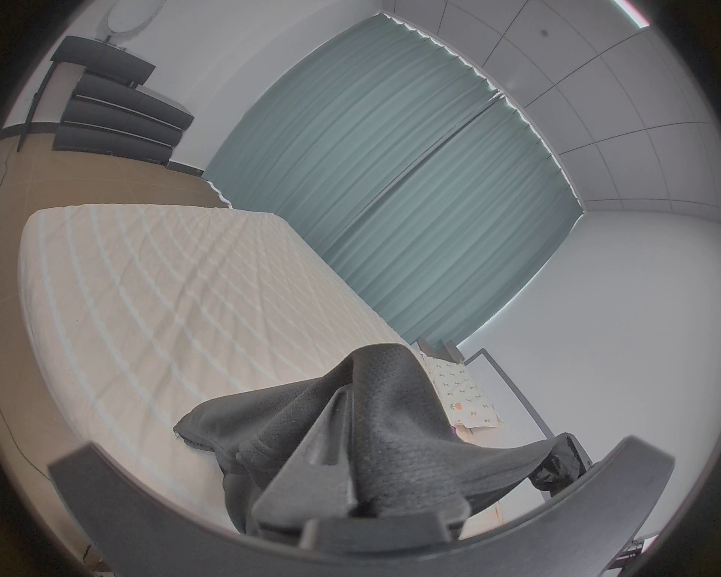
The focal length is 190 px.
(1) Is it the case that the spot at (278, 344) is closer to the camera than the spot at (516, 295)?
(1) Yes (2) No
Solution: (1)
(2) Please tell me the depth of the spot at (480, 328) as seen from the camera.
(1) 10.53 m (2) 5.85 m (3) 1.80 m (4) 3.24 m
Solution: (3)
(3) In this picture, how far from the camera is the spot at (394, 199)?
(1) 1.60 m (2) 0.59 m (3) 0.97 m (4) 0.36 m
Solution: (1)
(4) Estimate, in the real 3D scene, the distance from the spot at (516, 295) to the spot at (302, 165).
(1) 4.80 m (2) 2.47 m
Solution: (2)
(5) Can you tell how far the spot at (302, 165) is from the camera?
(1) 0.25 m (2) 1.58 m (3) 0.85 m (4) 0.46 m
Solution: (2)
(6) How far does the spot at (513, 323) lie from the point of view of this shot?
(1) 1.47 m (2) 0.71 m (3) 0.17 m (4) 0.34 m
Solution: (1)
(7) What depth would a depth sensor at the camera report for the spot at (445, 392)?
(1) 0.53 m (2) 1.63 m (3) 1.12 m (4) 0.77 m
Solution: (3)
